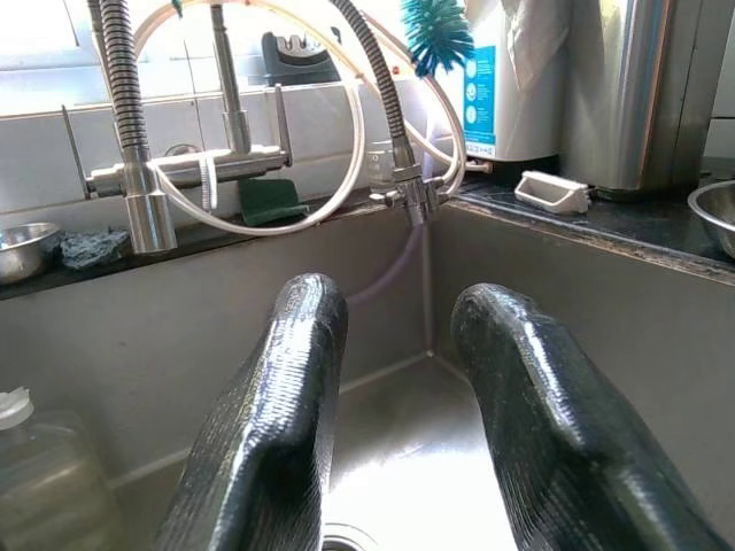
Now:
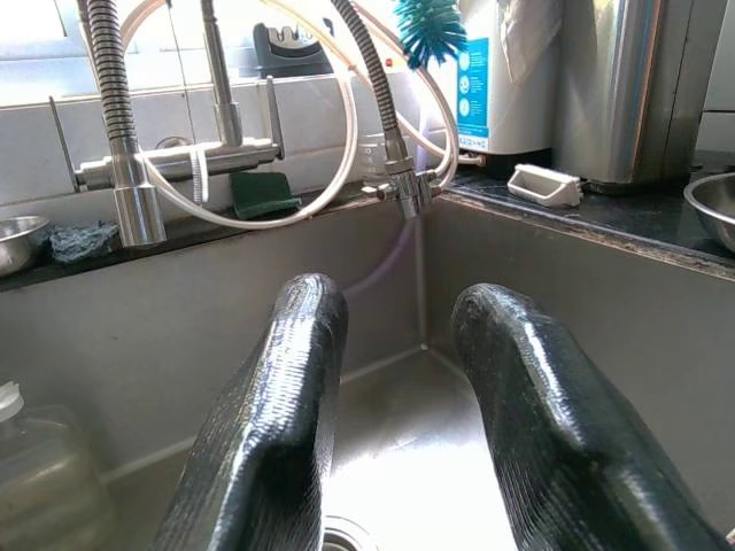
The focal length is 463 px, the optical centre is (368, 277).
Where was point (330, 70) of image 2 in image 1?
[337, 78]
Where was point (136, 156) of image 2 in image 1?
[147, 164]
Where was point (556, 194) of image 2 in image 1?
[564, 201]
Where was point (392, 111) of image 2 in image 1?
[399, 119]
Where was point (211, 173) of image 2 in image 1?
[220, 180]
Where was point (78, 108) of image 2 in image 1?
[89, 116]
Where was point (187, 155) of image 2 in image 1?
[196, 162]
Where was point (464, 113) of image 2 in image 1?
[471, 120]
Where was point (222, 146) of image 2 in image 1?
[230, 153]
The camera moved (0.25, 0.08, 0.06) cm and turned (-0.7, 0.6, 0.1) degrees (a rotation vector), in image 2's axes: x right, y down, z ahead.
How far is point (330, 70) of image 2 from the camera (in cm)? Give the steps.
In image 1: (337, 78)
Lens distortion: small
With the camera's turn undone = (337, 78) rotated by (0.7, -0.6, -0.1) degrees = (332, 71)
Shift in x = 332 − 330 = 2 px, too small to triangulate
Depth ≈ 53.7 cm
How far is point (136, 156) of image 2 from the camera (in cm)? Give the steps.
In image 1: (147, 164)
Lens distortion: small
With the camera's turn undone = (147, 164) rotated by (0.7, -0.6, -0.1) degrees = (140, 158)
Shift in x = 140 − 136 = 4 px, too small to triangulate
Depth ≈ 25.6 cm
